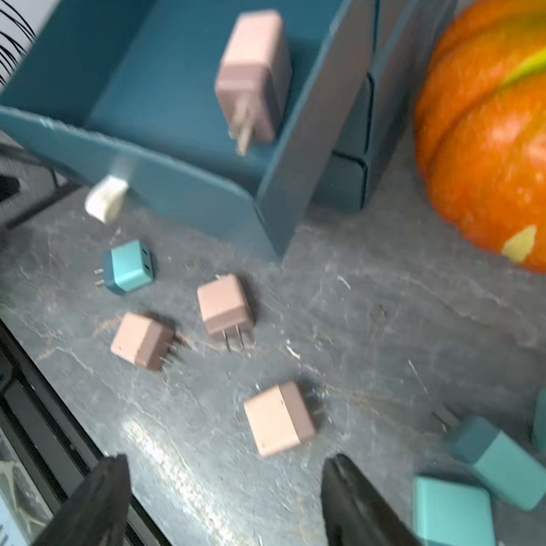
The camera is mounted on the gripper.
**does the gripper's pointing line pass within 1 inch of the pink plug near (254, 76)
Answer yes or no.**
No

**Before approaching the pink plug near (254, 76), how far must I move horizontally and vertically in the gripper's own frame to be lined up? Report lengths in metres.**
Right by 0.012 metres / up by 0.089 metres

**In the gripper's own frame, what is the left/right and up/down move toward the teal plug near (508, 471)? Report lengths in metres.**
Right by 0.164 metres / down by 0.102 metres

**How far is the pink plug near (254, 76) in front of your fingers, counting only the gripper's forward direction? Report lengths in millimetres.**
127 millimetres

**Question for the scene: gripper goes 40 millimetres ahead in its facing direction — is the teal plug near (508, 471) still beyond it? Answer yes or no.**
Yes

